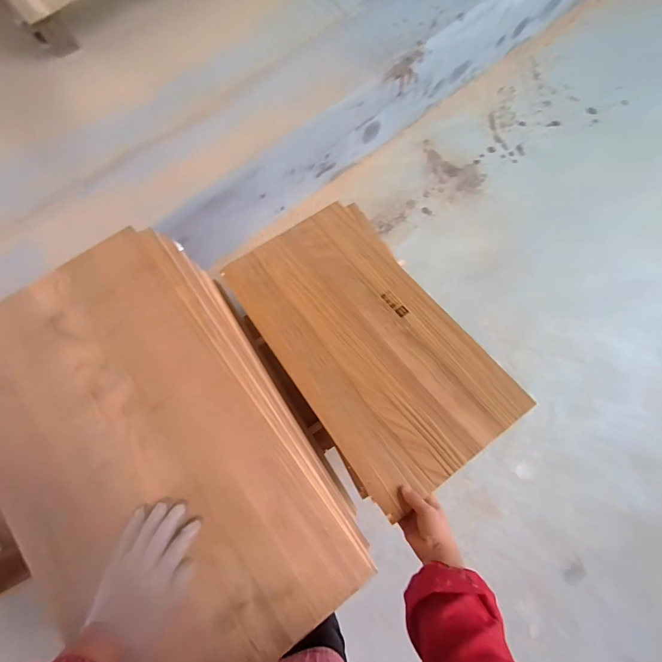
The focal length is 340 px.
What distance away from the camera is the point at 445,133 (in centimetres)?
145.7

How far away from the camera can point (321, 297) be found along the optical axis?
0.764 metres

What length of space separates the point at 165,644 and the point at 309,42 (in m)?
1.609

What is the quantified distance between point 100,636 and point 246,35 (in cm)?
161.3

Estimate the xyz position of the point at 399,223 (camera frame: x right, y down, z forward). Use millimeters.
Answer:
(276, -432, 1355)

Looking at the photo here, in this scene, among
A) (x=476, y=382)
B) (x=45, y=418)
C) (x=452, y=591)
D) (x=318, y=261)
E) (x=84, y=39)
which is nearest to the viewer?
(x=452, y=591)

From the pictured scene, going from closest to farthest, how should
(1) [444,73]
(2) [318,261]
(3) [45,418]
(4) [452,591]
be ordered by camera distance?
(4) [452,591]
(3) [45,418]
(2) [318,261]
(1) [444,73]

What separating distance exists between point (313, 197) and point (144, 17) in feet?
2.627

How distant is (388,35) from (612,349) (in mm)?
1455

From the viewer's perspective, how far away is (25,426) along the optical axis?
19.88 inches

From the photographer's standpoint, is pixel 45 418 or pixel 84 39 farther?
pixel 84 39

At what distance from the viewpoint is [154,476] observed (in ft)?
1.554

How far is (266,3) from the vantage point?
1.206 meters

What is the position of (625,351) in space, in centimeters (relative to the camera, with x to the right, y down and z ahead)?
(118.1, 8.0, 135.0)

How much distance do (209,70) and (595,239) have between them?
1.691 meters

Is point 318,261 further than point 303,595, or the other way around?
point 318,261

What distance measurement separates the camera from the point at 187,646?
412mm

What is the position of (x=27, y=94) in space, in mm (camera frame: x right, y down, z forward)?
(-1034, -804, 1148)

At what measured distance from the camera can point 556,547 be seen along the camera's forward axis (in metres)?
1.041

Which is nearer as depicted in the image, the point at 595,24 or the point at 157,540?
the point at 157,540

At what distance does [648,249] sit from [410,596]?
1.625 m

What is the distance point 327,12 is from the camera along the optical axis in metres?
1.221

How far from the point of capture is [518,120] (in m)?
1.477
